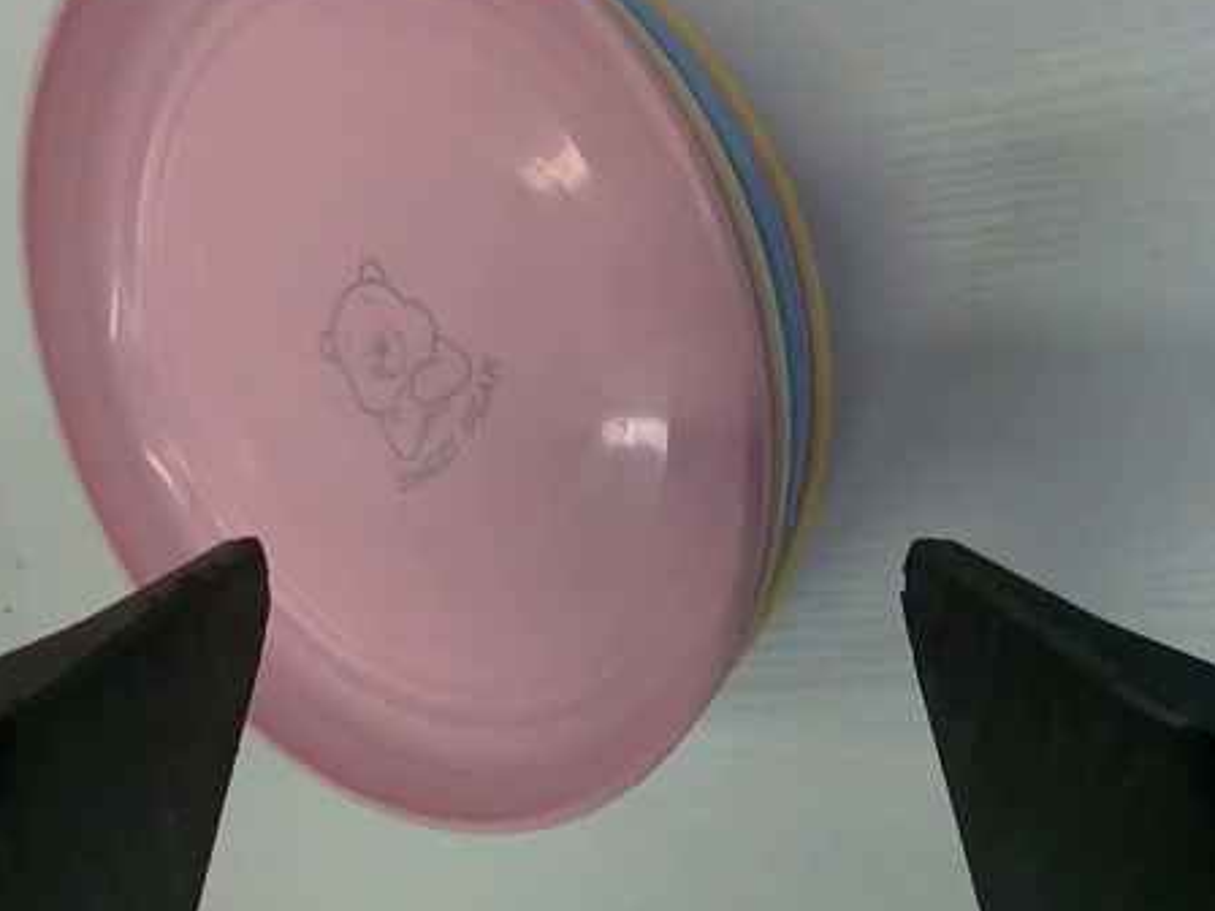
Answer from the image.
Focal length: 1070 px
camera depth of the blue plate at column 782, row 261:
183 mm
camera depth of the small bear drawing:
227 mm
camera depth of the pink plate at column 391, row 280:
221 mm
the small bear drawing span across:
33 mm
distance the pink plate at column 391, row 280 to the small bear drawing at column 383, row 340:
14 mm
